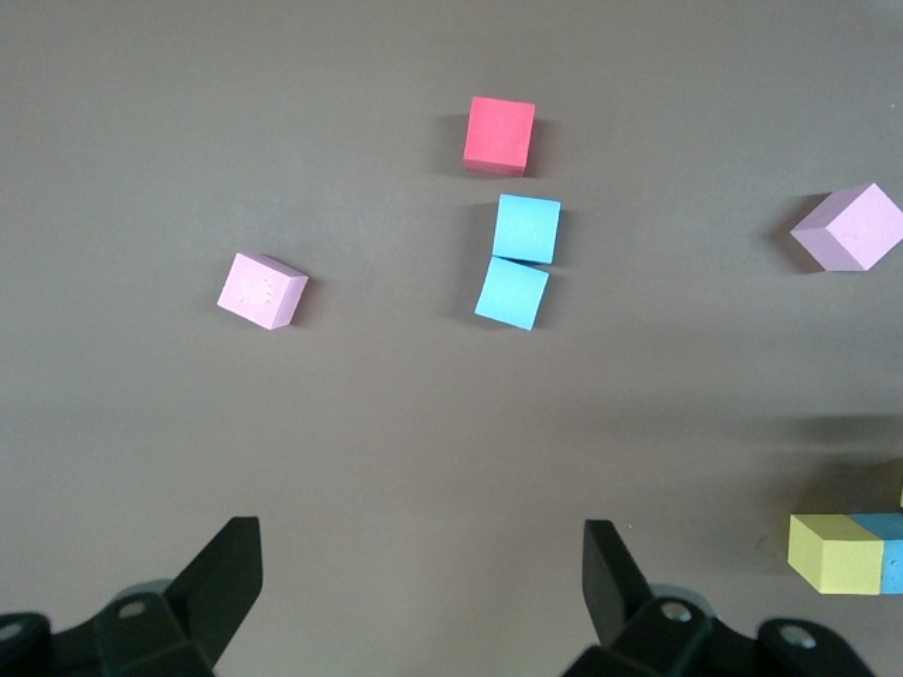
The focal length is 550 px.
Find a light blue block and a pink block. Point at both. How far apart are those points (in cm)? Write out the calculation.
Light blue block: pixel (512, 288), depth ≈ 54.9 cm
Pink block: pixel (261, 292), depth ≈ 56.5 cm
Gap in the image plane ≈ 25.8 cm
Depth gap = 56.5 - 54.9 = 1.6 cm
Straight-line distance = √(gap in the image plane² + depth gap²) = √(25.8² + 1.6²) = 25.8 cm
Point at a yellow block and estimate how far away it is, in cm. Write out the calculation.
Pixel: (835, 553)
Edges: (834, 593), (837, 516)
Span in pixels = √((837 - 834)² + (593 - 516)²) = 77 px
Real span ≈ 8.3 cm
Depth = focal length · real span / span in pixels = 550 · 8.3 / 77 = 59.3 cm
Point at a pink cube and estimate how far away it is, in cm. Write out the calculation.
Pixel: (500, 126)
Edges: (467, 132), (530, 140)
Span in pixels = √((530 - 467)² + (140 - 132)²) = 64 px
Real span ≈ 6.2 cm
Depth = focal length · real span / span in pixels = 550 · 6.2 / 64 = 53.3 cm
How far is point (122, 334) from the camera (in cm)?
64.2
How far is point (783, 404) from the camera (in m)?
0.61
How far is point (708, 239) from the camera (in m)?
0.59
